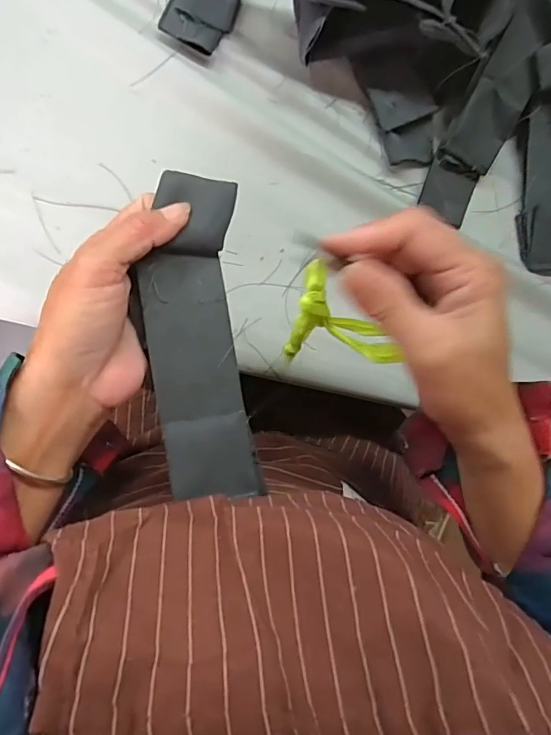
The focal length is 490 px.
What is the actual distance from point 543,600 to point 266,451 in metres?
0.203

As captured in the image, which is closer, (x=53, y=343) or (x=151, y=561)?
(x=151, y=561)

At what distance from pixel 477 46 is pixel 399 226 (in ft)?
0.703

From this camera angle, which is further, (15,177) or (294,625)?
(15,177)

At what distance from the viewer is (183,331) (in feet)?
0.875

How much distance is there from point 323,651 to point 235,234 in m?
0.299

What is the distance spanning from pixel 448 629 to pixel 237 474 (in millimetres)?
127

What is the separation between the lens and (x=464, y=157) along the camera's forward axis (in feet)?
1.277

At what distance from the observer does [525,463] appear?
255mm

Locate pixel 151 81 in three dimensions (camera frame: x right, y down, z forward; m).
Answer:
(-0.094, -0.217, 0.373)

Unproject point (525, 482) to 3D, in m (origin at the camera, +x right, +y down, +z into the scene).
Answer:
(0.130, 0.060, 0.256)

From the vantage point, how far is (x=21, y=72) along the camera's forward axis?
368mm

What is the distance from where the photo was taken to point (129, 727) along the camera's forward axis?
0.456 ft

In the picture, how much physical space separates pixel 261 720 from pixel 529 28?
45.8 centimetres

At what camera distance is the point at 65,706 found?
135mm

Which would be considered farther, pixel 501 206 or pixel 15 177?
pixel 501 206

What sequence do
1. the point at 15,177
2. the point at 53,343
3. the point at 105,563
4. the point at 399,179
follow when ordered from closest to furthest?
the point at 105,563 → the point at 53,343 → the point at 15,177 → the point at 399,179

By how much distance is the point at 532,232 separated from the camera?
0.408m

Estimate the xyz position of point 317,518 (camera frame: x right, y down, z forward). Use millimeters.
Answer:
(19, 68, 222)

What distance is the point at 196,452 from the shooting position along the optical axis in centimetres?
25.9

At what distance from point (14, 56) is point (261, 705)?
17.43 inches

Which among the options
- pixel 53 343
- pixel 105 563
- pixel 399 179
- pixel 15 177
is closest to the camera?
pixel 105 563

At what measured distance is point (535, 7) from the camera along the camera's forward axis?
1.168ft
